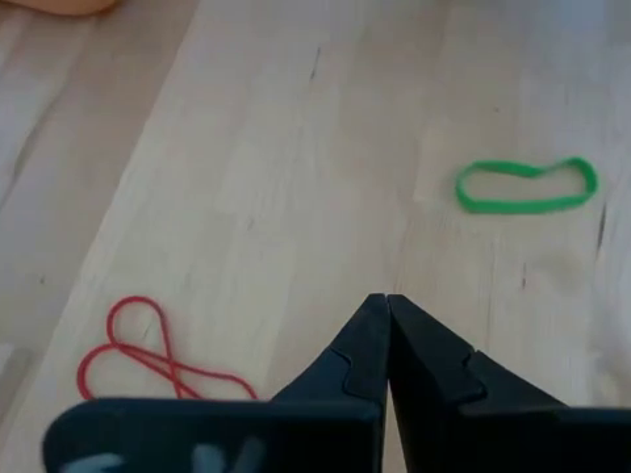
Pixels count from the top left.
Measured from the camera, the closer of the spot at 33,375 and the spot at 555,45 is the spot at 33,375.
Measured point to point, the spot at 33,375 and the spot at 358,421 are 19.2 centimeters apart.
Of the spot at 358,421 and the spot at 358,46, the lower depth value goes to the spot at 358,421.
The distance from the camera to the spot at 379,354 is 7.2 centimeters.
Between the spot at 83,351 and the spot at 351,47, the more distant from the lens is the spot at 351,47.
A string stretched from the spot at 83,351 to the spot at 358,46 would measure 20.5 centimeters.
